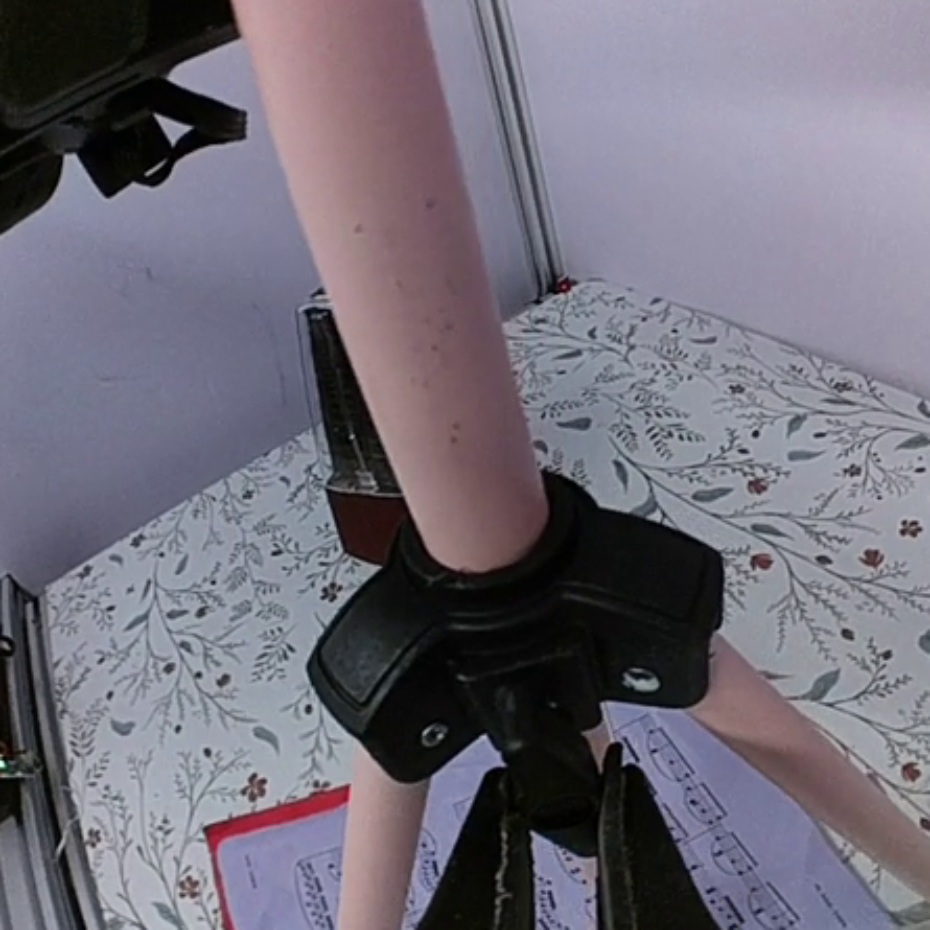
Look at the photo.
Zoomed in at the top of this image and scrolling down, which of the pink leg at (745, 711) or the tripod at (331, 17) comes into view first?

the tripod

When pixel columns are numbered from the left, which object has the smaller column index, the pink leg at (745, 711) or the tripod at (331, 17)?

the tripod

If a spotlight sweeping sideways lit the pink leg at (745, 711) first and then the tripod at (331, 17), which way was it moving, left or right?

left

